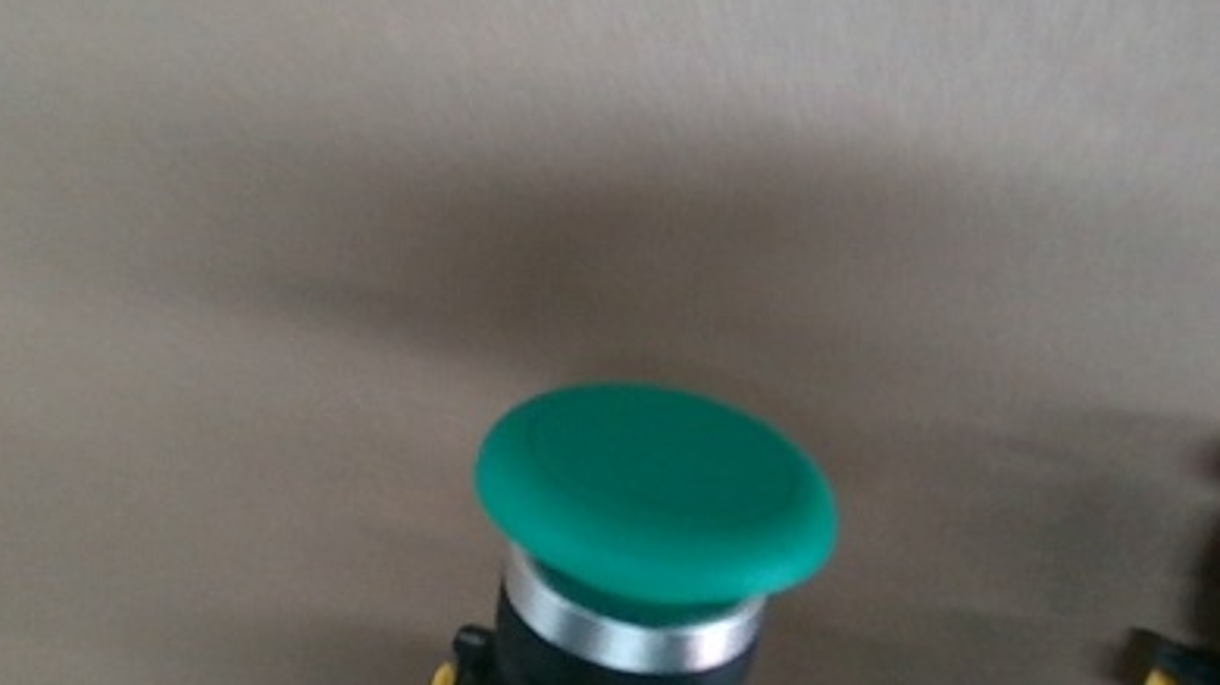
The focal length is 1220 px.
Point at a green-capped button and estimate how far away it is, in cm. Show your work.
Location: (664, 498)
Endpoints: (492, 431), (820, 562)
Apparent span = sqrt((820 - 492)^2 + (562 - 431)^2) = 353 px
Physical span: about 4.0 cm
Distance = focal length * physical span / apparent span = 1220 * 4.0 / 353 = 13.8 cm
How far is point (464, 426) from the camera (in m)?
0.194
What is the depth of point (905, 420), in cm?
18.9
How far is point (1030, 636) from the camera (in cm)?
19.4
